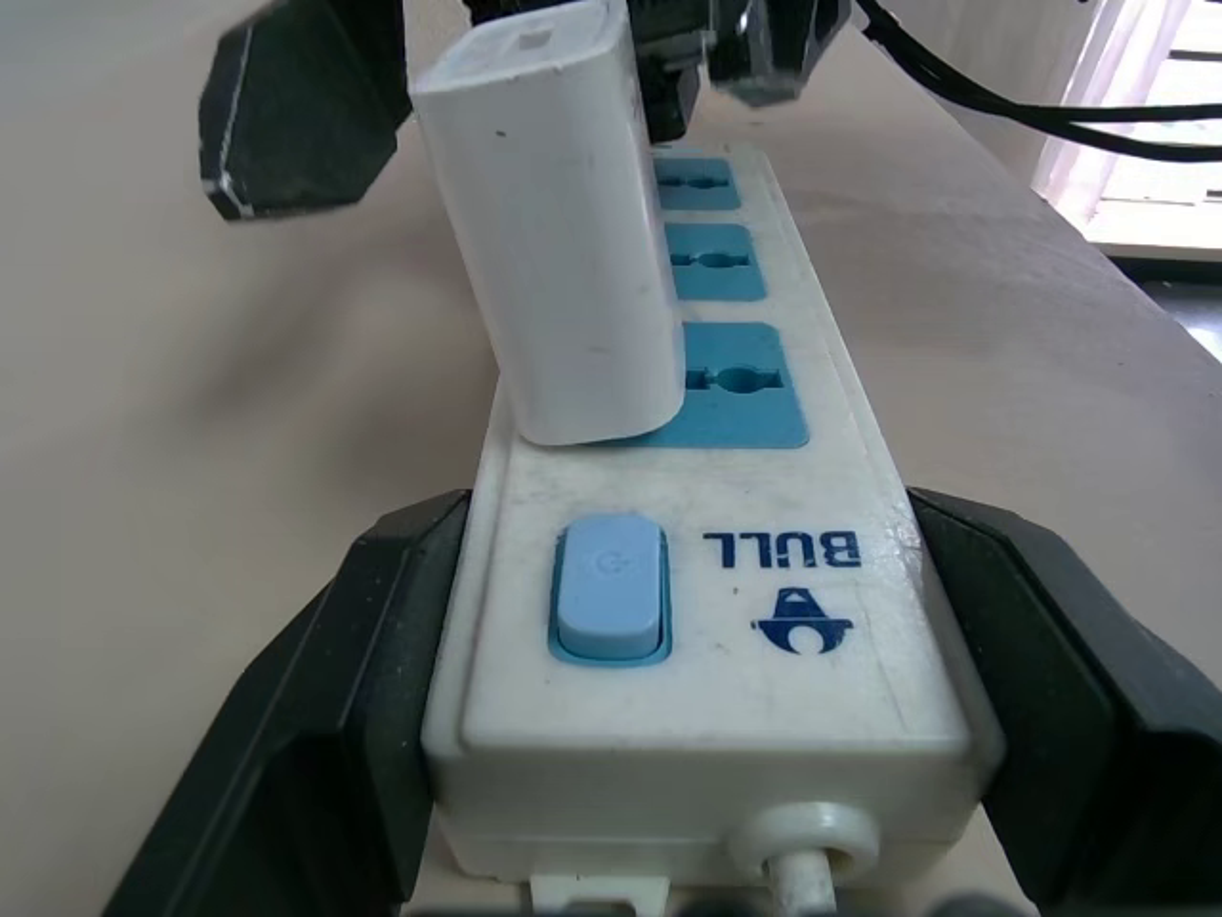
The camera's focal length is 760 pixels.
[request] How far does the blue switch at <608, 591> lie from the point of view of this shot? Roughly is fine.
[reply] 8 cm
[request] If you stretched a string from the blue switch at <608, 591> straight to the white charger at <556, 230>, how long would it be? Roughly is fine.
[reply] 4 cm
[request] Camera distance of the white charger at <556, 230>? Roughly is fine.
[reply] 8 cm
